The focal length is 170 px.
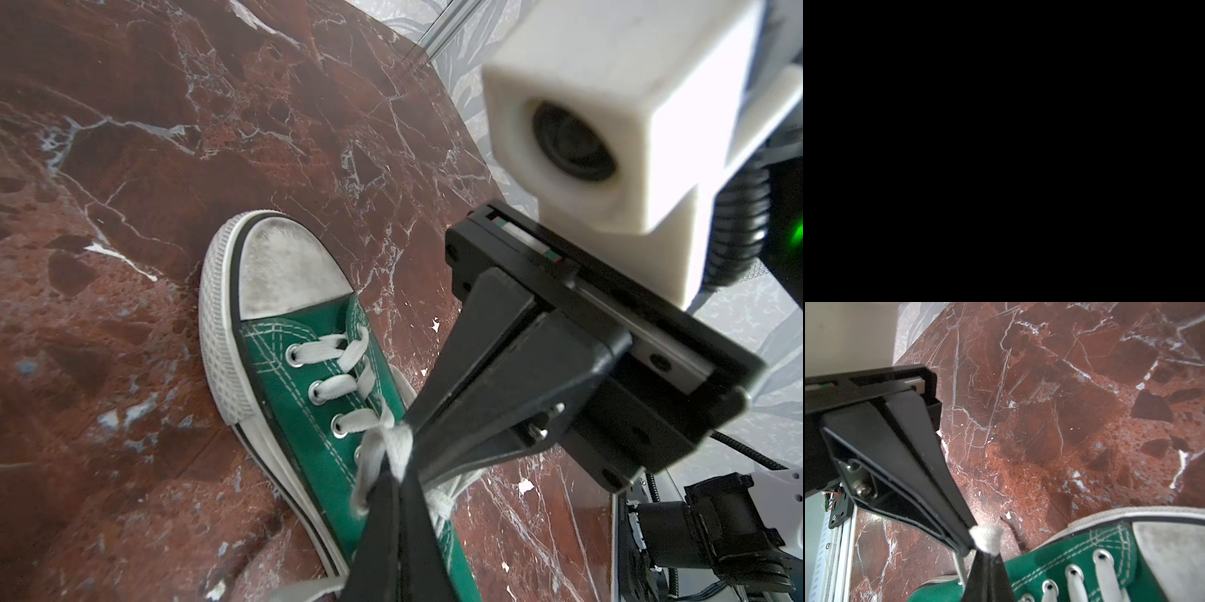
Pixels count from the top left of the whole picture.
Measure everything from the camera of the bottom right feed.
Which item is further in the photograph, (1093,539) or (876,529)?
(876,529)

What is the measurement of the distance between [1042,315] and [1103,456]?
20.4 cm

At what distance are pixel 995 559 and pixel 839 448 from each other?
0.082 metres

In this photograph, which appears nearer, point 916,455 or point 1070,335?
point 916,455

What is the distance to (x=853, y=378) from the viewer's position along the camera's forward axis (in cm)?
7.9

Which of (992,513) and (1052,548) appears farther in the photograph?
(992,513)

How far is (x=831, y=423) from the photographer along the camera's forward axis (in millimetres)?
59

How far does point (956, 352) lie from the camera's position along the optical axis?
31.3 centimetres

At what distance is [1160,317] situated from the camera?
0.173 meters

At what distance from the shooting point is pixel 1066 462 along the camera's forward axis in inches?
6.48

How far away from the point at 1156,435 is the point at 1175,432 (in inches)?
0.40

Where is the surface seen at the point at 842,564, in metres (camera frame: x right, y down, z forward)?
(-0.282, 0.183, 0.260)

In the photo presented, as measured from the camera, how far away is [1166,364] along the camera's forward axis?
158 mm

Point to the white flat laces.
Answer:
(987,539)

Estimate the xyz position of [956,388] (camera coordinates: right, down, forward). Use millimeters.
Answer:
(-82, -100, 278)

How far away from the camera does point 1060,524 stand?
150 millimetres

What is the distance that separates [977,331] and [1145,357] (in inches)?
10.11

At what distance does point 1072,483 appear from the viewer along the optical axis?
0.157m
